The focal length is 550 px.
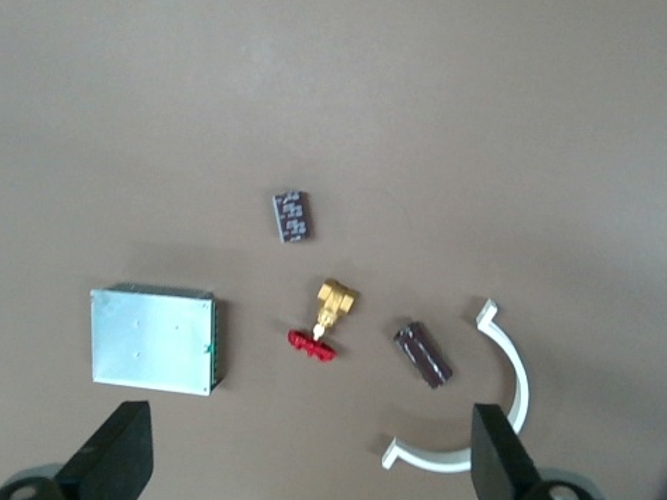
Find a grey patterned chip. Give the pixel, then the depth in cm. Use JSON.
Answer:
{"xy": [294, 216], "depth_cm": 52.8}

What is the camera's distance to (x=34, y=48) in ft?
1.851

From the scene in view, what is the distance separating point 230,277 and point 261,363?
3.80 inches

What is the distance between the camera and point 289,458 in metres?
0.595

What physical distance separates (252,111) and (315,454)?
36.5cm

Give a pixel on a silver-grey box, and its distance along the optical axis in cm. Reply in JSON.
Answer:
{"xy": [155, 339], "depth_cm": 55.9}

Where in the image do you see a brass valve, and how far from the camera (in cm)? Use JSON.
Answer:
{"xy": [325, 320], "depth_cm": 53.5}

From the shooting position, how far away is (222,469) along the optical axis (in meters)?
0.610

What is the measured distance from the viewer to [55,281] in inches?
23.80

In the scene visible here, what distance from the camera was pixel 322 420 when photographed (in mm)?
582

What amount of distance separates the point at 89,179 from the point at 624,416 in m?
0.597

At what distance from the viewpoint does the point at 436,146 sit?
0.518m

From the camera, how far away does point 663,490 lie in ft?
1.763

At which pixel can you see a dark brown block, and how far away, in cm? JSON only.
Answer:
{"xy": [423, 354], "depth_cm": 53.1}

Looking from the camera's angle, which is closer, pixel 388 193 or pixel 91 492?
pixel 91 492

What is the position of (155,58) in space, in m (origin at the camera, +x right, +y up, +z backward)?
(-0.181, 0.194, -0.546)

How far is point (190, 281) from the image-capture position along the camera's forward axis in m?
0.580

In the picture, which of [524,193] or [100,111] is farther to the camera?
[100,111]

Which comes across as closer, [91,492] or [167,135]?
[91,492]

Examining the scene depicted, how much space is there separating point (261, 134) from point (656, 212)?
1.259 ft

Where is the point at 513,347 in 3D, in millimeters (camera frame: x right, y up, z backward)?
(171, -93, -518)
